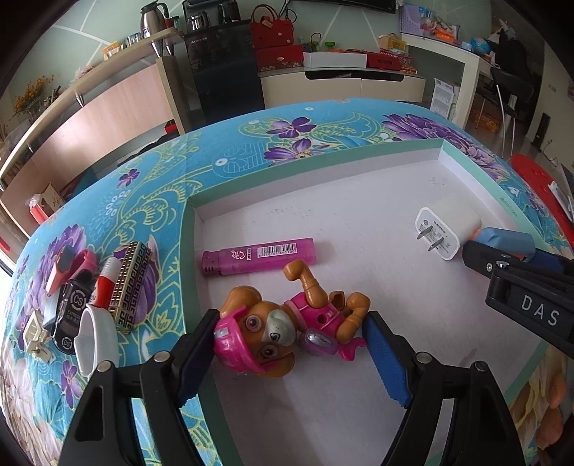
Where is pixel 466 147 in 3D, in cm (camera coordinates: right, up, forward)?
(27.6, 16.6, 23.4)

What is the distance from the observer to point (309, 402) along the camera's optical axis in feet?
0.329

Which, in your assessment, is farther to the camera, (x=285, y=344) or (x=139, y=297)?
(x=139, y=297)

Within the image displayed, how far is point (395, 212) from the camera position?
16.9cm

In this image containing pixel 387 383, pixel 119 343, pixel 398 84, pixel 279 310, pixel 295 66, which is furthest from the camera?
pixel 398 84

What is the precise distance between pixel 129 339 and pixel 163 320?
0.038 metres

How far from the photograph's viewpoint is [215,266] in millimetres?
143

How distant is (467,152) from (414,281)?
0.875ft

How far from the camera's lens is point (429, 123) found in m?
0.272

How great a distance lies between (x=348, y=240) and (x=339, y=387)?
0.329 feet

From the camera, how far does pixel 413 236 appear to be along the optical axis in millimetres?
154

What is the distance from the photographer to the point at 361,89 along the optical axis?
1.088 m

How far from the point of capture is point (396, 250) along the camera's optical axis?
0.148 m

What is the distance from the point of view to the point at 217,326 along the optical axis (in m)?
0.089

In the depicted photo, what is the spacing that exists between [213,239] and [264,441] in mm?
149

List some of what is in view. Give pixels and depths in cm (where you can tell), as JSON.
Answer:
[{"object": "white ring", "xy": [95, 344]}, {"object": "charger", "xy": [447, 228], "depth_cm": 12.4}, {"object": "patterned gold bar", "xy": [129, 283], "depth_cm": 14.2}, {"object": "pink lighter", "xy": [260, 255], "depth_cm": 14.3}, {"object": "white tray", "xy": [312, 169], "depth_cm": 18.3}]

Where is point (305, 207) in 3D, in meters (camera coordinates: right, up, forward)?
(0.012, 0.037, 0.180)

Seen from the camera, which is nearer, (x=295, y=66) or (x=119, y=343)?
(x=119, y=343)
